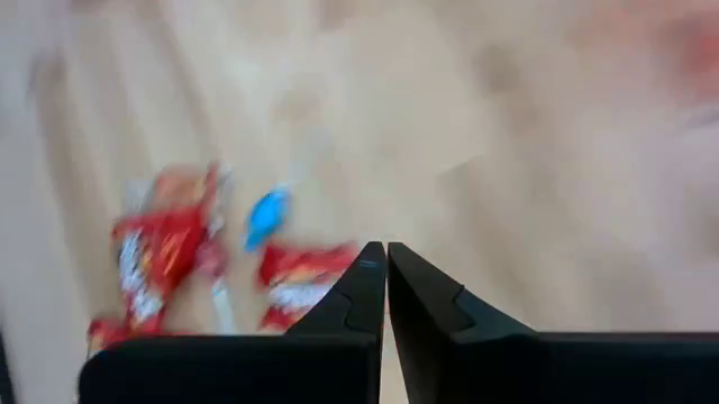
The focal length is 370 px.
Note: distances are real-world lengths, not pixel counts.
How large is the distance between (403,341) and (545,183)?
172mm

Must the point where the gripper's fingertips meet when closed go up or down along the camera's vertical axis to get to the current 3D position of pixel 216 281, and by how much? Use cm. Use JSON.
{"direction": "down", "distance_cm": 3.4}

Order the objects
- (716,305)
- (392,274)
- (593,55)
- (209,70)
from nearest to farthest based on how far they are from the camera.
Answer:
1. (392,274)
2. (716,305)
3. (593,55)
4. (209,70)

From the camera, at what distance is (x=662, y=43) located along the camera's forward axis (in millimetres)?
222

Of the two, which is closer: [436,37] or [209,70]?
[436,37]

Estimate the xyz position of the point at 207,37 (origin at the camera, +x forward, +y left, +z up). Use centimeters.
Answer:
(27.1, 11.2, 12.1)

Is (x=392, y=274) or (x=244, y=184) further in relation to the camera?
(x=244, y=184)

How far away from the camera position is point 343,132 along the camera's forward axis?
24.2cm

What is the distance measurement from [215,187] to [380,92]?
12.8cm

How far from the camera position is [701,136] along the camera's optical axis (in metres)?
0.21

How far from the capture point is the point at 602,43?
228 mm

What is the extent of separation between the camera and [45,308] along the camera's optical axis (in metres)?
0.25

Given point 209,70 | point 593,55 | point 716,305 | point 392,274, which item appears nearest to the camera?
point 392,274

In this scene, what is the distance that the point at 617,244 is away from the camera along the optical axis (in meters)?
0.21

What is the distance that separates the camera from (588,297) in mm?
203

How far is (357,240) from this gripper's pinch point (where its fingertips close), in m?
0.12

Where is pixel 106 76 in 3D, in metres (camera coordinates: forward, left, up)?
(0.277, 0.193, 0.094)

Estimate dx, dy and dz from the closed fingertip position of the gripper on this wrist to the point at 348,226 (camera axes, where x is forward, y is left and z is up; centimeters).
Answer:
(12.1, 1.6, 0.2)

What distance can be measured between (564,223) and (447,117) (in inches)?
3.72

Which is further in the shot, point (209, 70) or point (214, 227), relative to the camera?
point (209, 70)

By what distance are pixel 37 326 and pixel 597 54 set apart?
0.41m

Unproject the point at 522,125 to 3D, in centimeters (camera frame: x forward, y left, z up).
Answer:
(22.6, -10.3, 4.6)

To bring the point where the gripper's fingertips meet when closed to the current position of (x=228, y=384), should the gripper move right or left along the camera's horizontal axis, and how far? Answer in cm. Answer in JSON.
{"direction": "left", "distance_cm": 2.3}

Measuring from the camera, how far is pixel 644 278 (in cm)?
20.1

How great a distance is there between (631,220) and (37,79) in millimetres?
431

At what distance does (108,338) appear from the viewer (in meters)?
0.23

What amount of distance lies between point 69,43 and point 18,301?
0.20m
